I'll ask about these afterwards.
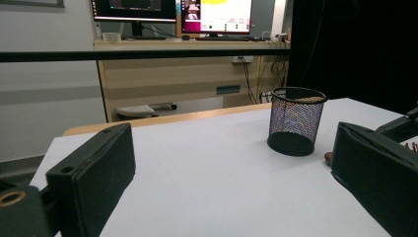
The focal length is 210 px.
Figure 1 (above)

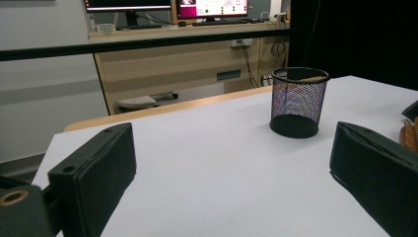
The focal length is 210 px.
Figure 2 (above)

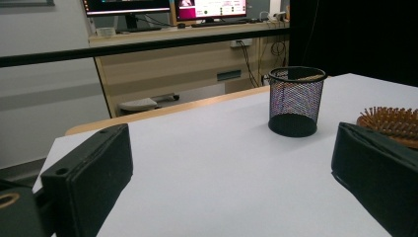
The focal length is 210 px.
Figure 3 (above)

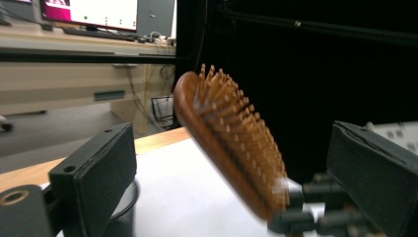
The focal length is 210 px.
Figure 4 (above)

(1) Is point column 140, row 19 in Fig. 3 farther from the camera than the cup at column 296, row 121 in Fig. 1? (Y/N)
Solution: Y.
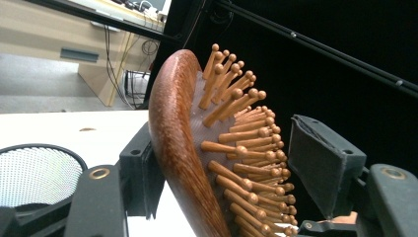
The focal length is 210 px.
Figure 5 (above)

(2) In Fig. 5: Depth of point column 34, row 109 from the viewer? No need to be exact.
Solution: 1282 millimetres.
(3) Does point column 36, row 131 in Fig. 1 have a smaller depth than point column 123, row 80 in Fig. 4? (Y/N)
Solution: Y.
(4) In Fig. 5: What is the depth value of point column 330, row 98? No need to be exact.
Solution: 1025 millimetres.
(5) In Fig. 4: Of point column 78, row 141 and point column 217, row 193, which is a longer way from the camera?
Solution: Point column 78, row 141.
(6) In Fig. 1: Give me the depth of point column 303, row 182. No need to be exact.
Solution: 297 millimetres.
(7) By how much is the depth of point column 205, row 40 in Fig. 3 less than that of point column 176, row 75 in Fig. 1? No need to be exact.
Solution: 333 millimetres.
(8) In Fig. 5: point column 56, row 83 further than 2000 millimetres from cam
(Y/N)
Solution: N.
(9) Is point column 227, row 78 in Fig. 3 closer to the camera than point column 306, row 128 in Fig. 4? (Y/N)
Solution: N.
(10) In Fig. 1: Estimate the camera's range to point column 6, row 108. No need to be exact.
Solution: 1165 millimetres.
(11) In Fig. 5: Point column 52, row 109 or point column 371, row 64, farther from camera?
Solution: Point column 52, row 109.
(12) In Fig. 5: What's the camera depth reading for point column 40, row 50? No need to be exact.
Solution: 1182 millimetres.
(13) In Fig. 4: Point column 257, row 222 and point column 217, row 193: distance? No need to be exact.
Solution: 94 millimetres.
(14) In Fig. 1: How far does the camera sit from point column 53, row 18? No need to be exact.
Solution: 1107 millimetres.
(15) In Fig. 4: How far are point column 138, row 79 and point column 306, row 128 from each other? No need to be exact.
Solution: 1188 millimetres.
